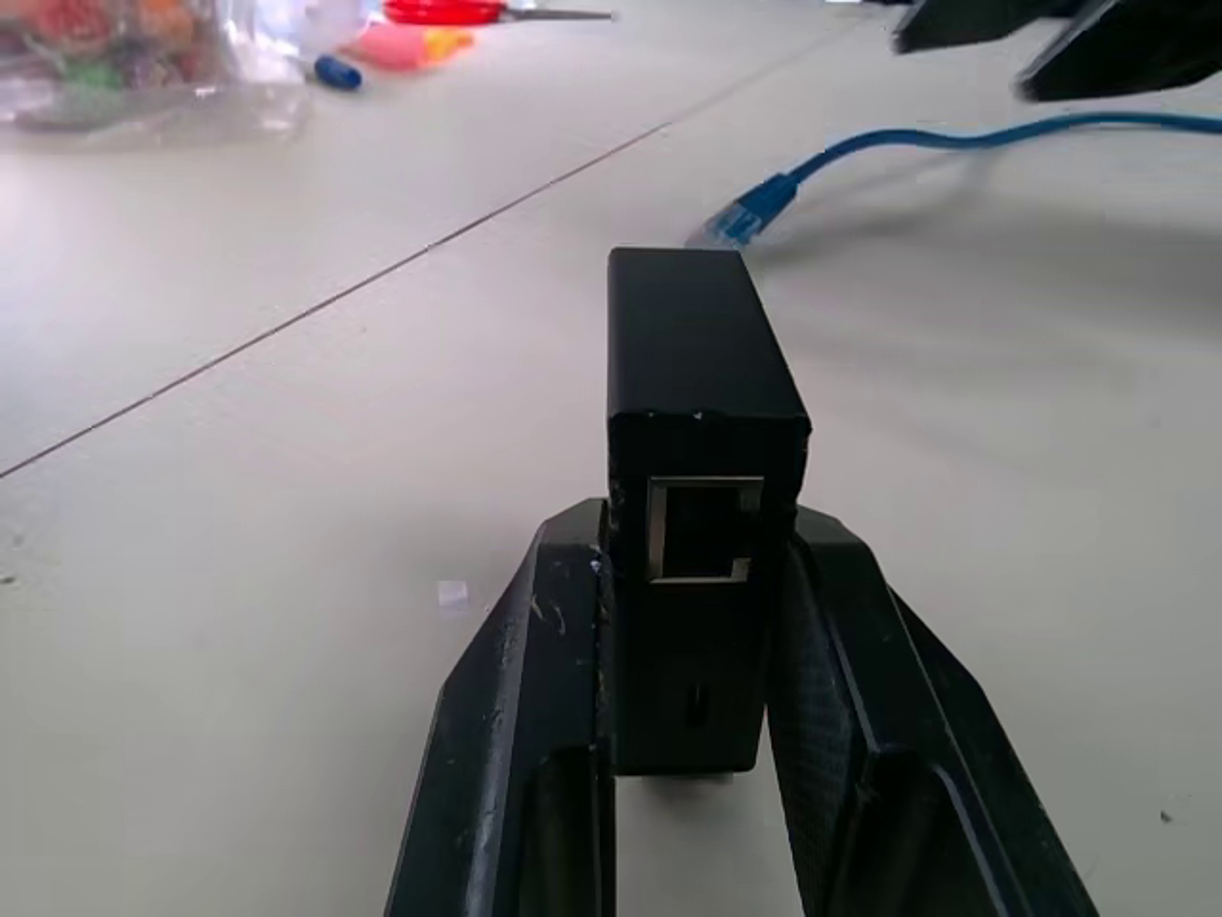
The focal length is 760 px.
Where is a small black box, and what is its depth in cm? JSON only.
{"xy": [707, 415], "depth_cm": 7.2}
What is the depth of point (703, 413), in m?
0.072
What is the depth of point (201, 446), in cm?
16.9
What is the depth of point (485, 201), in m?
0.276
